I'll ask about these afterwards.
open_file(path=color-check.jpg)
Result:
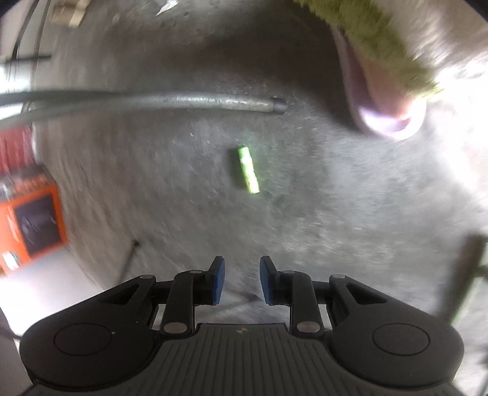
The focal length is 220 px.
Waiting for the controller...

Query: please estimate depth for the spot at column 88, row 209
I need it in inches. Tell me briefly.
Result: Depth: 28.4 inches.
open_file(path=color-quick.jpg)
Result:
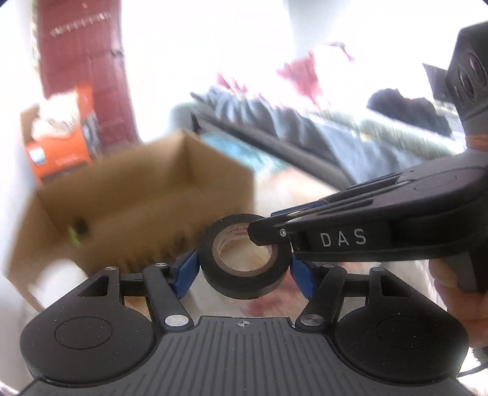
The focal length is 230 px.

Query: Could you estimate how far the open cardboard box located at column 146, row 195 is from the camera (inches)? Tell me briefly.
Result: Its depth is about 15.5 inches.
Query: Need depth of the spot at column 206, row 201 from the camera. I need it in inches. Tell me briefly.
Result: The depth is 8.9 inches.
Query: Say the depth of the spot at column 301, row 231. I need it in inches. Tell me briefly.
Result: Close to 3.7 inches.
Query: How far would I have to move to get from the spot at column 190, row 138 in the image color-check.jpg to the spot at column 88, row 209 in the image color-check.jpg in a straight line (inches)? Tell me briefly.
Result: It comes to 24.6 inches.
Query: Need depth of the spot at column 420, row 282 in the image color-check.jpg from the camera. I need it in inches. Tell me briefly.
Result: Maybe 10.1 inches.
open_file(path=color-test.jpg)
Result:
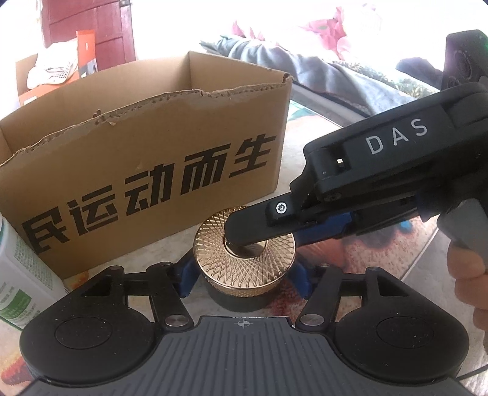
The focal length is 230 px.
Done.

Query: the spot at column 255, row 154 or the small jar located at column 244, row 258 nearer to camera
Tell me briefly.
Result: The small jar located at column 244, row 258 is closer to the camera.
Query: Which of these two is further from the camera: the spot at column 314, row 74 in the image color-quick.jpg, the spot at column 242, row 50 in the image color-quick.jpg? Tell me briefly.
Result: Probably the spot at column 242, row 50 in the image color-quick.jpg.
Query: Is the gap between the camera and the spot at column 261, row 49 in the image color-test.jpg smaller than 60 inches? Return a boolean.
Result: True
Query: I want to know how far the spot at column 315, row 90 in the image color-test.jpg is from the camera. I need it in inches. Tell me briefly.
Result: Close to 16.9 inches.
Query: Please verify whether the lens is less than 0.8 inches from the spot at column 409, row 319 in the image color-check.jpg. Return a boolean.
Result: False
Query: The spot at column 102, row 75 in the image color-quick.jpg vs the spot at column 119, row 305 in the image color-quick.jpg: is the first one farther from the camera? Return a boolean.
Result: True
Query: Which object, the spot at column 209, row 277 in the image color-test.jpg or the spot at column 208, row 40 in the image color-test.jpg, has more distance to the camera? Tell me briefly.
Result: That's the spot at column 208, row 40 in the image color-test.jpg.
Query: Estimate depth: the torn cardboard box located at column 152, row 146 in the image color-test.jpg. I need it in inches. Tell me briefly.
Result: Approximately 4.5 inches.
